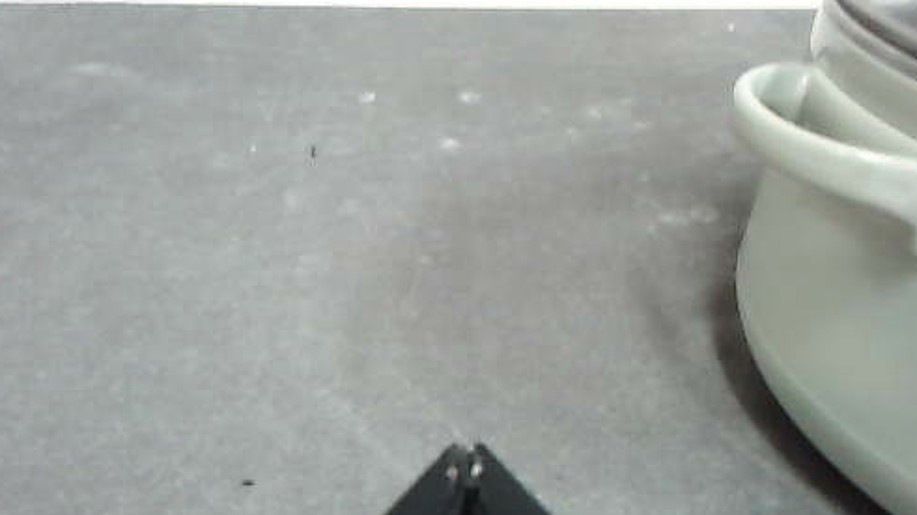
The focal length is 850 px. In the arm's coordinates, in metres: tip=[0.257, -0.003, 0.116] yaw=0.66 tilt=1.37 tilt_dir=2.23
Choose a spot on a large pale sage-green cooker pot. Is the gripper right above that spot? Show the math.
Large pale sage-green cooker pot: at (901, 359)
Where the gripper would land: below the image
Gap right in the image ≈ 0.115 m
Gap up in the image ≈ 0.083 m
Image right, in the arm's axes = (cos(yaw), sin(yaw)) = (cos(0.66), sin(0.66)) = (0.790, 0.613)
Image up, in the arm's axes = (-sin(yaw), cos(yaw)) = (-0.613, 0.790)
Move = gap right × image right + gap up × image up = 0.115 × (0.790, 0.613) + 0.083 × (-0.613, 0.790) = (0.040, 0.136) m
New position = tip + move = (0.257, -0.003) + (0.040, 0.136) = (0.297, 0.133) m
Length of the move = √(0.040² + 0.136²) = 0.142 m
Lined up (within 0.02 m)? 0.142 ≥ 0.02, so no
